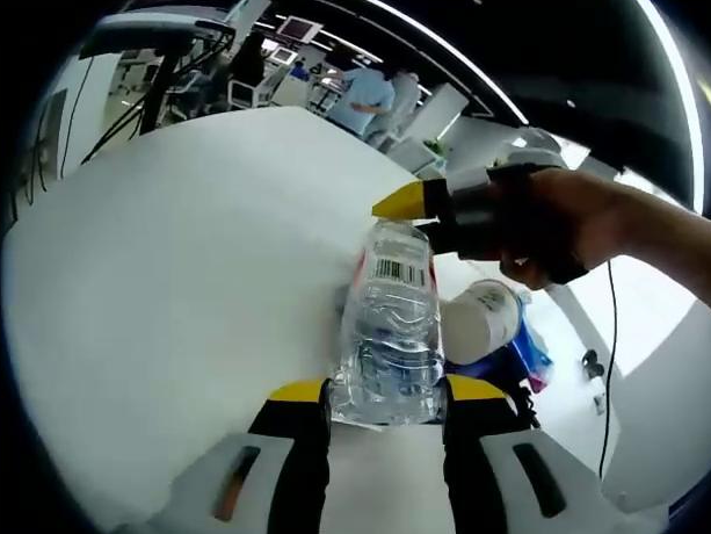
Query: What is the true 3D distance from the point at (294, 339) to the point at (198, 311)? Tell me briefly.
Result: Close to 6.1cm.
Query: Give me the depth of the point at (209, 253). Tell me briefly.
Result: 15.0cm, roughly.
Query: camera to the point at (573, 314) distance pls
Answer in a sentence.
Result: The point at (573, 314) sits about 175.7cm away.
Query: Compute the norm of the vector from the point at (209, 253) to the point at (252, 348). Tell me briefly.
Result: Looks like 7.5cm.
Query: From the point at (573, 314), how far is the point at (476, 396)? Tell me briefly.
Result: 279.6cm
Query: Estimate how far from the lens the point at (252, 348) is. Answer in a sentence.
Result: It's 12.3cm away.
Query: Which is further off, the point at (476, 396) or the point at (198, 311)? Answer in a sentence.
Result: The point at (198, 311) is farther.
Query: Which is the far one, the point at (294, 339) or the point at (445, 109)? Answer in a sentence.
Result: The point at (445, 109) lies farther out.
